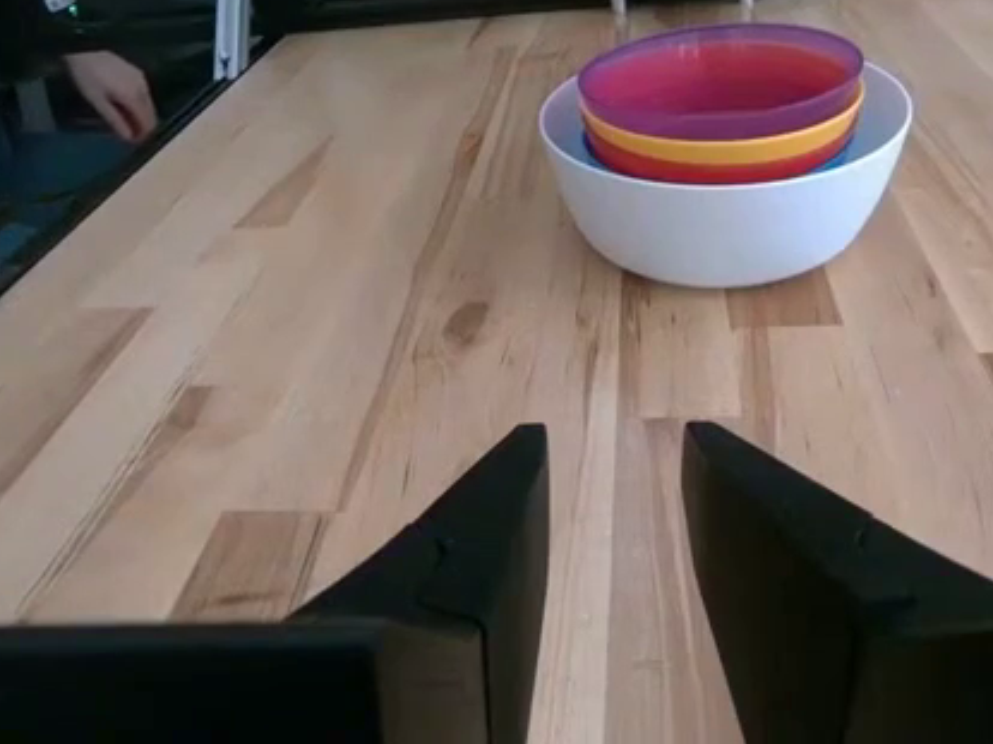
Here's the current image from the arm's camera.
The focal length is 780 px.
<question>Identify the one nearer the gripper fingertips: the purple bowl at pixel x=742, y=80 or the white bowl at pixel x=689, y=234.</question>
<answer>The white bowl.</answer>
<question>Looking at this frame, how far are the fingertips from the yellow bowl at pixel x=763, y=150, in centimeters?</question>
<answer>21.2 cm.</answer>
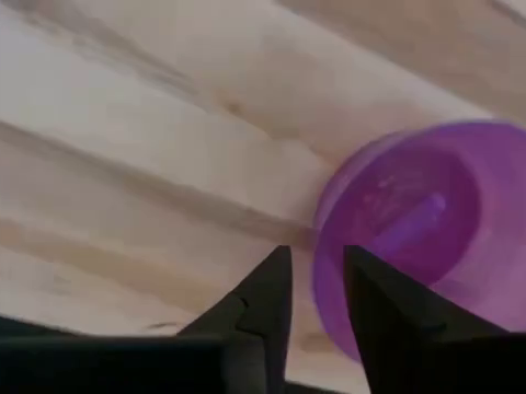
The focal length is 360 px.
<question>Looking at this frame, how far are the fingertips from the purple bowl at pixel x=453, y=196, in centimeters?</question>
<answer>11.5 cm.</answer>
